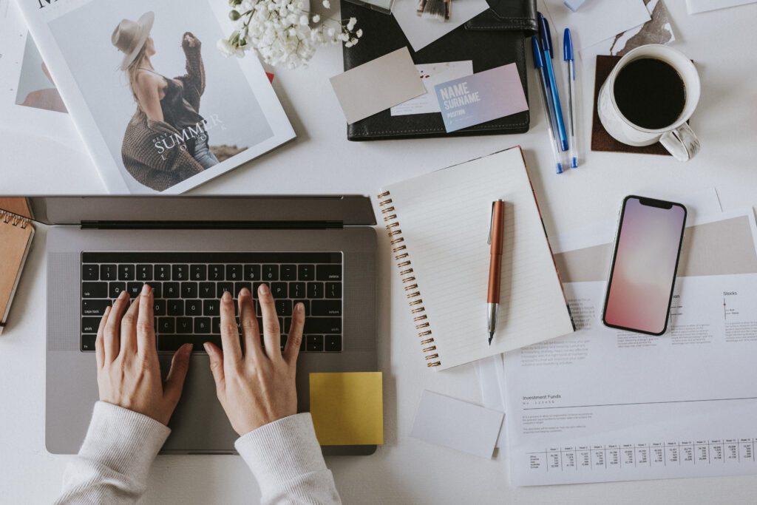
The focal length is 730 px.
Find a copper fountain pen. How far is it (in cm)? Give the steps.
Position in the image: (495, 263)
Opposite edges: (491, 344), (498, 200)
Size in the image = sqrt((498 - 491)^2 + (344 - 200)^2) = 144 px
True size ≈ 14.9 cm
Distance = focal length * true size / size in the image = 730 * 14.9 / 144 = 75.5 cm
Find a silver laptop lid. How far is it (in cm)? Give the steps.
Position in the image: (204, 211)
Opposite edges: (32, 211), (371, 211)
Size in the image = 371 - 32 = 339 px
True size ≈ 34.4 cm
Distance = focal length * true size / size in the image = 730 * 34.4 / 339 = 74.1 cm
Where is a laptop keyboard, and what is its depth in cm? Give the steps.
Position in the image: (208, 286)
Opposite edges: (83, 288), (341, 295)
Size in the image = sqrt((341 - 83)^2 + (295 - 288)^2) = 258 px
True size ≈ 27.1 cm
Distance = focal length * true size / size in the image = 730 * 27.1 / 258 = 76.7 cm
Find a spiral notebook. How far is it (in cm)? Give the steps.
Position in the image: (462, 259)
Opposite edges: (443, 168), (501, 352)
Size in the image = sqrt((501 - 443)^2 + (352 - 168)^2) = 193 px
True size ≈ 20.3 cm
Distance = focal length * true size / size in the image = 730 * 20.3 / 193 = 76.8 cm
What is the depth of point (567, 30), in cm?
77.2
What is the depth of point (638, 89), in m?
0.733
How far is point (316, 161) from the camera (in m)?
0.781
